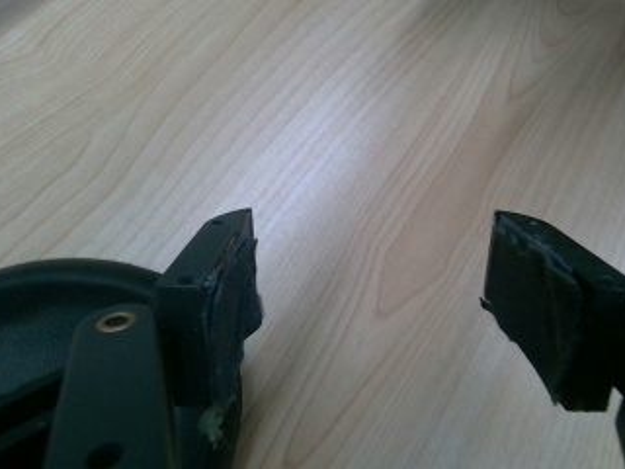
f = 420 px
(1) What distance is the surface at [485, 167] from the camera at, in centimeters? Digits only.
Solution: 18.3
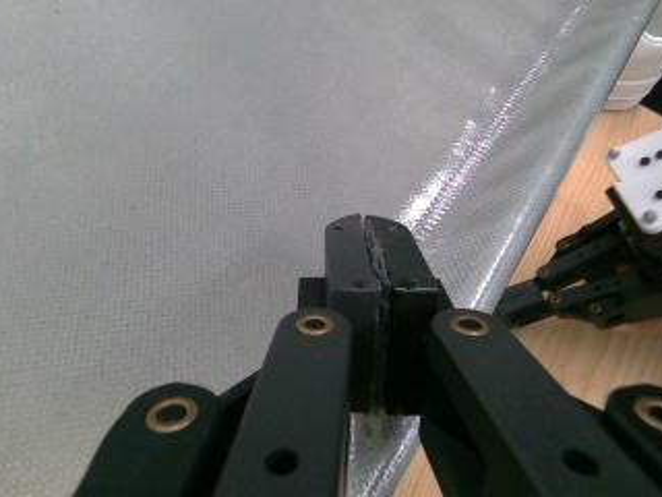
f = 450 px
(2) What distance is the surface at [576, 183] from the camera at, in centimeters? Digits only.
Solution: 40.9
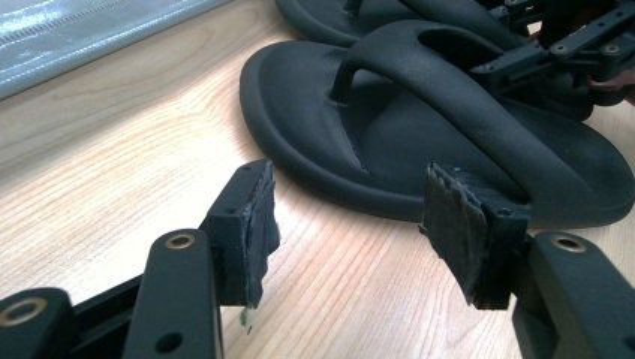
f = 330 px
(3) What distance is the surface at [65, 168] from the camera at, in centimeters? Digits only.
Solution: 14.3
